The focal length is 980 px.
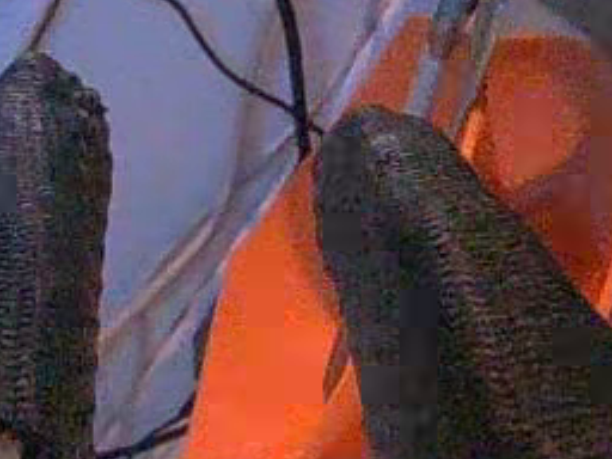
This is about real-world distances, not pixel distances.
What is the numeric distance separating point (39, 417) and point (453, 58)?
28.5cm

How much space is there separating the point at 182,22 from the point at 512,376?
461 mm

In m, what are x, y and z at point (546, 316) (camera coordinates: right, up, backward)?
(0.016, -0.006, -0.073)

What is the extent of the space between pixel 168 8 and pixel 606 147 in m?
0.25

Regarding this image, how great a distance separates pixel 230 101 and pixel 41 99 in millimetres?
436

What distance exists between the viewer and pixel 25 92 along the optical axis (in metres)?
0.09

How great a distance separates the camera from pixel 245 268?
442 millimetres

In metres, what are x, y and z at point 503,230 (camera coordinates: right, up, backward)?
(0.015, 0.000, -0.080)

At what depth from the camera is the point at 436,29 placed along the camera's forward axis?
1.098ft

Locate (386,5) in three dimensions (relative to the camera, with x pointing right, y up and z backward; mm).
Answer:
(41, 117, -513)

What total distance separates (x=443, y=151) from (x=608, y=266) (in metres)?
0.23

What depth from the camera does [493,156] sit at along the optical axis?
0.34m

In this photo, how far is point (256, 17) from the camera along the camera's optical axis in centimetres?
50.5

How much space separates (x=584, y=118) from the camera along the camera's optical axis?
35.5 centimetres

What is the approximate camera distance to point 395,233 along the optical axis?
84 mm

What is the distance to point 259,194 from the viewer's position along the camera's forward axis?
538mm

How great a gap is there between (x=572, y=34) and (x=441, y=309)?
357 mm

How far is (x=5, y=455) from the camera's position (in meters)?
0.06
